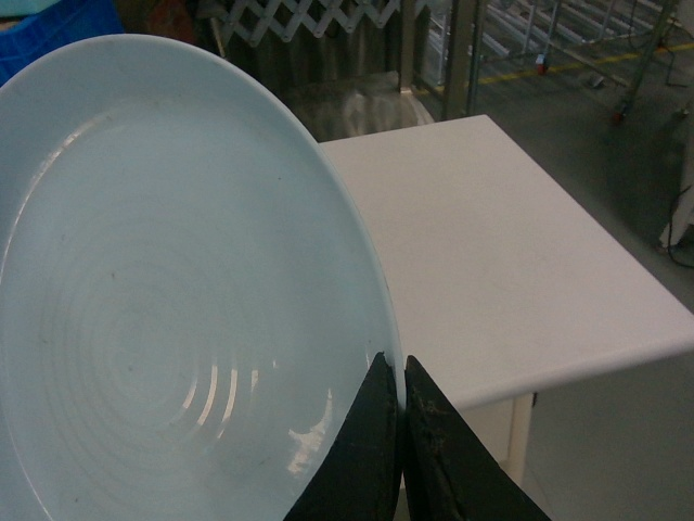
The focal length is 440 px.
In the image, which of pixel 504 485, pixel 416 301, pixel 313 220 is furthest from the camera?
pixel 416 301

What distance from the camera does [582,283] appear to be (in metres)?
0.462

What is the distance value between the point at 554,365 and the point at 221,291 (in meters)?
0.360

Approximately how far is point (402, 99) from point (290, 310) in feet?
4.530

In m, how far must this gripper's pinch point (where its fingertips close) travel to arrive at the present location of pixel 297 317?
0.030

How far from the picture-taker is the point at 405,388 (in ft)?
0.278

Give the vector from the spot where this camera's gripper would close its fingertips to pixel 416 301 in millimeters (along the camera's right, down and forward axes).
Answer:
(57, 10, 365)

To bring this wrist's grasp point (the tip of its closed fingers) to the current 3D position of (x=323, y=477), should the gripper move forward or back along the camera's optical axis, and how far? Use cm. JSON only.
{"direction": "back", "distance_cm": 3.7}

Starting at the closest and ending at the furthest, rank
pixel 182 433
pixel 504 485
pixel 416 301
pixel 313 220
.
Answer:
pixel 504 485
pixel 313 220
pixel 182 433
pixel 416 301

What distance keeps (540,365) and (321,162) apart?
37.0 cm

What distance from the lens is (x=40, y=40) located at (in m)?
0.556

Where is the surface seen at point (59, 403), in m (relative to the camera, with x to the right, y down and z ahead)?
(-0.098, 0.044, 0.142)

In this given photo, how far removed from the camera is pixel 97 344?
14.0cm

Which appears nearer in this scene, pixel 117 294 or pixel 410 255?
pixel 117 294

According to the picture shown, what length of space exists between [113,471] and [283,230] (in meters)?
0.096

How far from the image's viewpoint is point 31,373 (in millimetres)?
144

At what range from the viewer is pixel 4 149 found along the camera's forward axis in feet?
0.437

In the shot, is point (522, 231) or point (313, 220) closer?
point (313, 220)

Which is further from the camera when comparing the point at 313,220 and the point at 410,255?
the point at 410,255

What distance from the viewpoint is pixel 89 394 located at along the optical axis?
5.50 inches

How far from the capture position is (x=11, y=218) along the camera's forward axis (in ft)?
0.473

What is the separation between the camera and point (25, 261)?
0.144 meters

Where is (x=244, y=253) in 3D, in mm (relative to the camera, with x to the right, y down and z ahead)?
(-31, -5, 121)

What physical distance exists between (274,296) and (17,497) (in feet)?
0.367

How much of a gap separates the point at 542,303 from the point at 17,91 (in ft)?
1.459

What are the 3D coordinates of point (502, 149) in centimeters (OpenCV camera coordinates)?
(23.0, -19.0, 67.5)

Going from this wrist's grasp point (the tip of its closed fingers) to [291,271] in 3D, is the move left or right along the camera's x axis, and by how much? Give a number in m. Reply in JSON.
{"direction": "left", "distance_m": 0.026}
